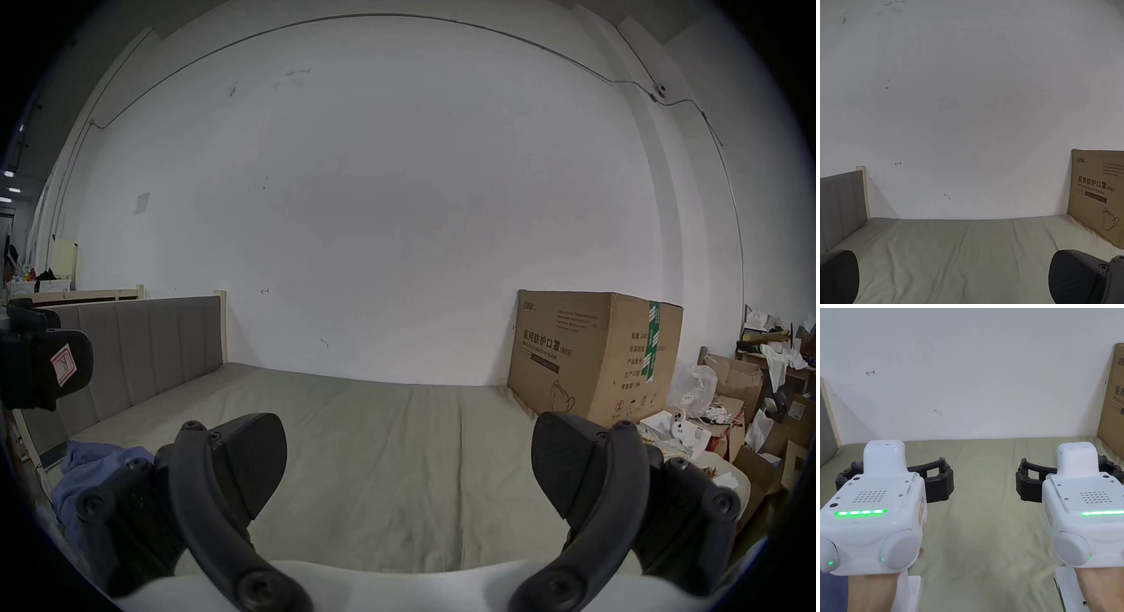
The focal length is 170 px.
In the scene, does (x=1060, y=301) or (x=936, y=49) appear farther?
(x=936, y=49)

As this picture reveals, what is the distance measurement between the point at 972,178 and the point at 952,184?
0.13 meters

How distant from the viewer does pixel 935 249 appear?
2.255 ft

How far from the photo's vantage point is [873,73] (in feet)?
3.45

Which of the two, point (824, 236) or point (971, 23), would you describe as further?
point (971, 23)

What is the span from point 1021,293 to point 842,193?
0.96 metres

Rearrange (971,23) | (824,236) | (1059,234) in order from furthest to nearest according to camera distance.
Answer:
(971,23)
(1059,234)
(824,236)

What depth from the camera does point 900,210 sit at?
106.5 cm

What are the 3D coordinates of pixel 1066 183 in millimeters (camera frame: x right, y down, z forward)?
(718, 221, 1165)

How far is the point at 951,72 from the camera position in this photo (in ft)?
3.60

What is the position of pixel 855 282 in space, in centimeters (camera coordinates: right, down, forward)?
(-6.1, 6.9, 5.8)

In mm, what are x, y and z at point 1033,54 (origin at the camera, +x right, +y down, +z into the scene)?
(485, -750, 1144)

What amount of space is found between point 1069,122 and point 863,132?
1485mm

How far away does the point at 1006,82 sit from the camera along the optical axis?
3.694 ft

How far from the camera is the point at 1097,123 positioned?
118.8 cm

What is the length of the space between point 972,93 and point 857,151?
892mm

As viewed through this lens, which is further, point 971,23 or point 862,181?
point 971,23

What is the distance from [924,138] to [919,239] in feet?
2.04

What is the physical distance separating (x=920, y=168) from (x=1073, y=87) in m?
1.31

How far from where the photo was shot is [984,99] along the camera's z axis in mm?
1113

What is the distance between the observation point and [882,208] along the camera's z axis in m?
1.05

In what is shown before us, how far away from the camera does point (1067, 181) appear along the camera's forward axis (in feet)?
3.83

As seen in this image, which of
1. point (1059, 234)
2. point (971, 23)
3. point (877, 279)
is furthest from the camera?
point (971, 23)
